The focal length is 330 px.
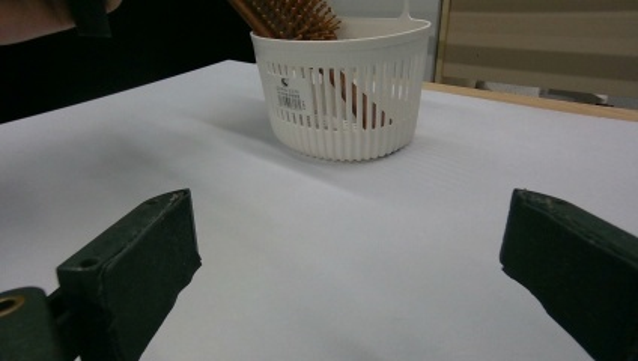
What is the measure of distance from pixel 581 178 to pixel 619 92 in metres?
1.205

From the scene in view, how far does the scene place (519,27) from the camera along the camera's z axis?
3.825 feet

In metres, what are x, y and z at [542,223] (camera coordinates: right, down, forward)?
(0.055, 0.011, 0.079)

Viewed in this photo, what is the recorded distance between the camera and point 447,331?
0.490 ft

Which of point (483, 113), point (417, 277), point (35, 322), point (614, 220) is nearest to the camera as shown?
point (35, 322)

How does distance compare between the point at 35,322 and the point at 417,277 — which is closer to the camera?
the point at 35,322

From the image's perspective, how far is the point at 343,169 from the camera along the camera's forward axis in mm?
277

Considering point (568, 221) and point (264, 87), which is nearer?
point (568, 221)

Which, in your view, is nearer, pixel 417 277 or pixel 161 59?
pixel 417 277

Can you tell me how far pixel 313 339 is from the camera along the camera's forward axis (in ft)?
0.497

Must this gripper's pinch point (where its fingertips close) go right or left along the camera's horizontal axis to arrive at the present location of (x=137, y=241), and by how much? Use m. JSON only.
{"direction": "left", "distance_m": 0.045}

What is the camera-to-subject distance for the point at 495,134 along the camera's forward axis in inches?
12.24

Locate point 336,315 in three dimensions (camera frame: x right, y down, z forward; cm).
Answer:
(0.9, 6.7, 16.1)

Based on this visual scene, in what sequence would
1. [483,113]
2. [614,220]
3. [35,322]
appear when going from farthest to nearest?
[483,113] > [614,220] > [35,322]

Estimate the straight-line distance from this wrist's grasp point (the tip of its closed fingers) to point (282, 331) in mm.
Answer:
83

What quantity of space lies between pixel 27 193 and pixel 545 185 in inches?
16.56

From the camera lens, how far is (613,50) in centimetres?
104.2

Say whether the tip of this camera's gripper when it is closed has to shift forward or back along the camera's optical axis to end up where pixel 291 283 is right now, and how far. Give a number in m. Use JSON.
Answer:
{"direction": "forward", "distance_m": 0.067}

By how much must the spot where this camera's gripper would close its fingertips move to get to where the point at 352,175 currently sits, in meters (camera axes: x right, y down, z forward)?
(0.019, -0.011, 0.156)

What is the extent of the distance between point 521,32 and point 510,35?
1.35 inches

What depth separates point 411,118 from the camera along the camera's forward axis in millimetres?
284

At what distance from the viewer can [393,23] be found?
0.954ft

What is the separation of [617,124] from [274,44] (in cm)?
32.6

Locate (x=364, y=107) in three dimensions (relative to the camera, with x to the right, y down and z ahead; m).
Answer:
(0.036, -0.057, 0.255)

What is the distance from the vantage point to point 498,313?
155 millimetres

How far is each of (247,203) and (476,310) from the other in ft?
0.536

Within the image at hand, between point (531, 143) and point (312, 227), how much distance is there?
218 millimetres
